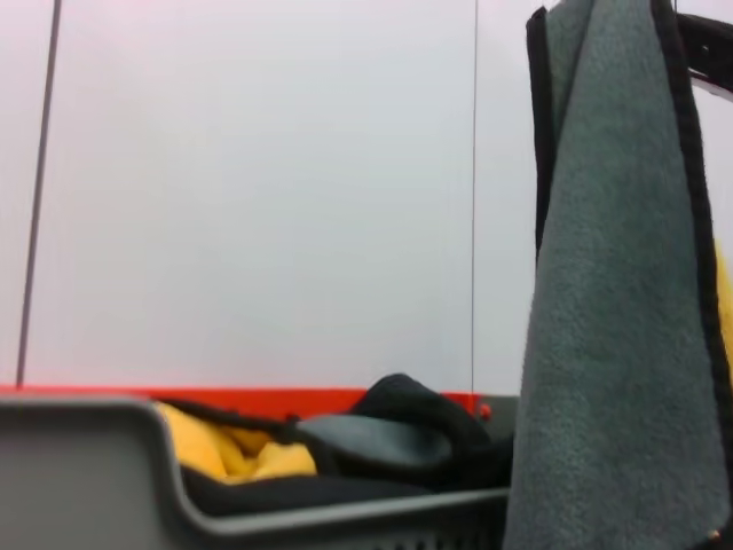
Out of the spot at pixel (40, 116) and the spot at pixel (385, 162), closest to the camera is the spot at pixel (40, 116).
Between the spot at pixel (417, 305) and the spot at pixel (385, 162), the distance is 12.4 centimeters.
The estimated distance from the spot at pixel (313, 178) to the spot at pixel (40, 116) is 19.5 centimeters.
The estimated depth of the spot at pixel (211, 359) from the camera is 47.5 centimeters.
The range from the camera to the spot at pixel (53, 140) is 43.1 centimeters.
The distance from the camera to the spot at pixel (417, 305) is 59.2 centimeters.
